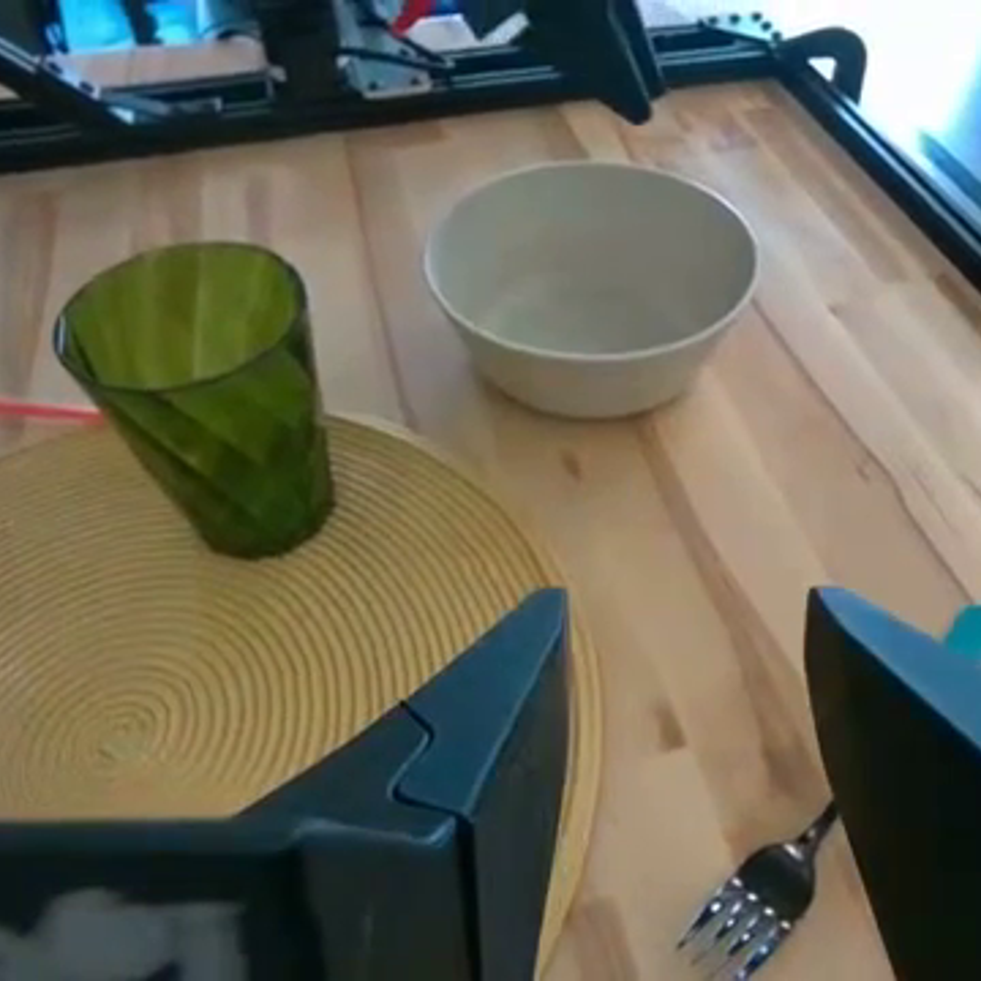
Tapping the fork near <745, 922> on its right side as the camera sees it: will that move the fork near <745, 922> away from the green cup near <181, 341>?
no
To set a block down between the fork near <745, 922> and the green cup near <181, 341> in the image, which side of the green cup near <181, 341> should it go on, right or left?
right
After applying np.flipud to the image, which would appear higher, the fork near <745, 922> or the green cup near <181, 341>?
the fork
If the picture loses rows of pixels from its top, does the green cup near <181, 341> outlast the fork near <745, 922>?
no
